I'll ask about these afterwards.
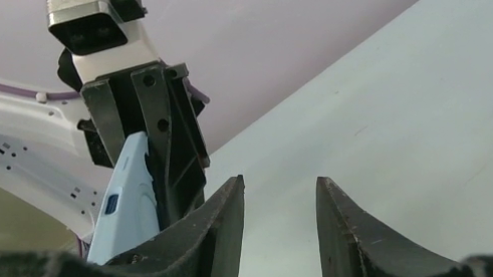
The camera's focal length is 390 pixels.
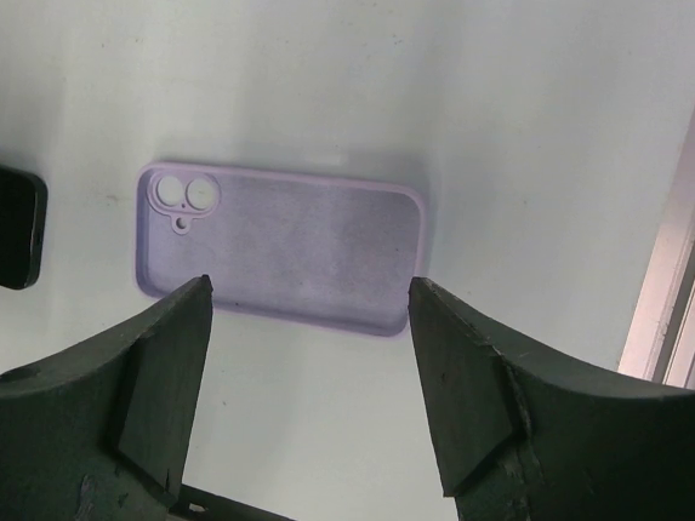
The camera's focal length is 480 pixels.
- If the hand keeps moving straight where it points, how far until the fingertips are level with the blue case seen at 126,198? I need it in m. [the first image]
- 0.021 meters
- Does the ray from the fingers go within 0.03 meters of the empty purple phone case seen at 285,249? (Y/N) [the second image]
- N
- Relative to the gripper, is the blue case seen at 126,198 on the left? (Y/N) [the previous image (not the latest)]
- Y
